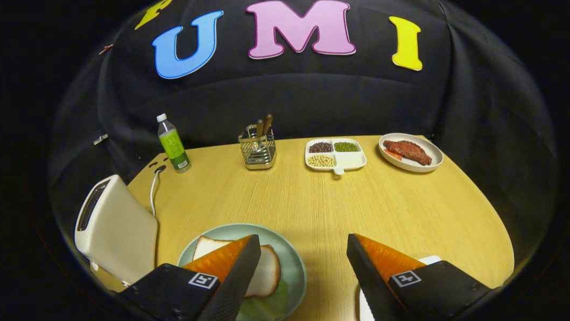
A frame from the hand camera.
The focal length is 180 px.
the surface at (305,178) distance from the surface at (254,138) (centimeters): 15.9
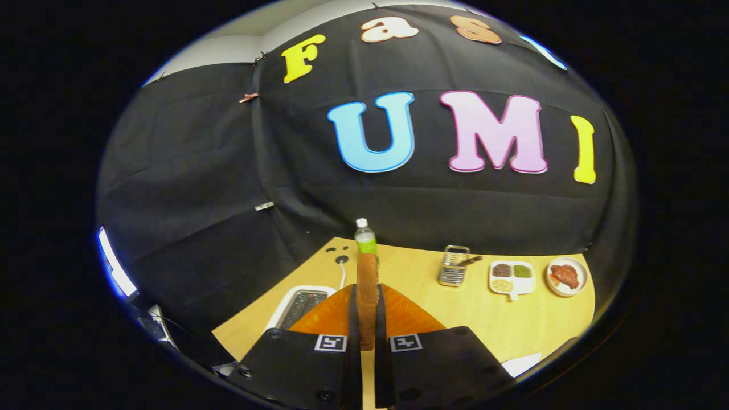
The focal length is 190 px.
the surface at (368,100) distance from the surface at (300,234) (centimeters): 83.2
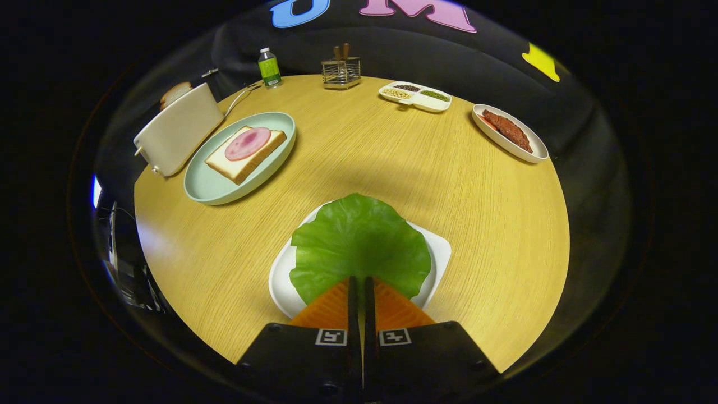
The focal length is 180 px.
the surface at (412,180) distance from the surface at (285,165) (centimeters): 17.3
